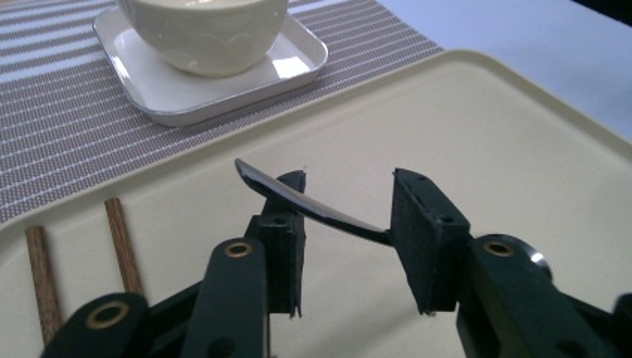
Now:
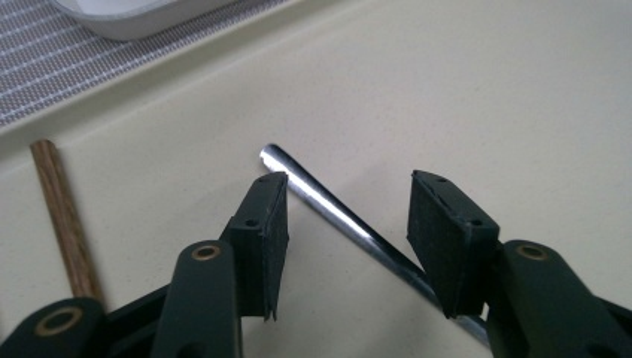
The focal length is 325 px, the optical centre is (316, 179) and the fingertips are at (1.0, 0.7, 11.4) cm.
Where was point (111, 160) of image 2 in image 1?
[161, 215]
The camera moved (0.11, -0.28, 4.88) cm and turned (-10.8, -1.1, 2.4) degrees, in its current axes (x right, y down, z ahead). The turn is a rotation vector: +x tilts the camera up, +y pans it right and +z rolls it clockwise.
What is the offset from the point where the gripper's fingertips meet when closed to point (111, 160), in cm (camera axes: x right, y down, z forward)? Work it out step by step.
In image 1: (161, 215)
Lens distortion: small
Without the rotation = (161, 215) rotated by (10.8, 1.1, -2.4) degrees = (170, 160)
Disparity in x = 170 - 111 = 59 px
Pixels from centre = 170 - 316 = -146 px
Depth = (focal length * move right - pixels from centre * move ahead) / disparity = (325 * 0.11 - (-146) * 4.88) / 59 = (35.75 - (-712.48)) / 59 = 748.23 / 59 = 12.7 cm
Right of the camera = (x - centre x) * depth / focal length = (111 - 316) * 12.7 / 325 = -8.0 cm
Down from the camera = (y - centre y) * depth / focal length = (160 - 179) * 12.7 / 325 = -0.7 cm
From the fingertips = (right, down, depth) - fingertips = (-8.0, -0.7, 12.7) - (1.0, 0.7, 11.4) = (-9.0, -1.4, 1.3) cm
Would closing now pinch that exact spot? no
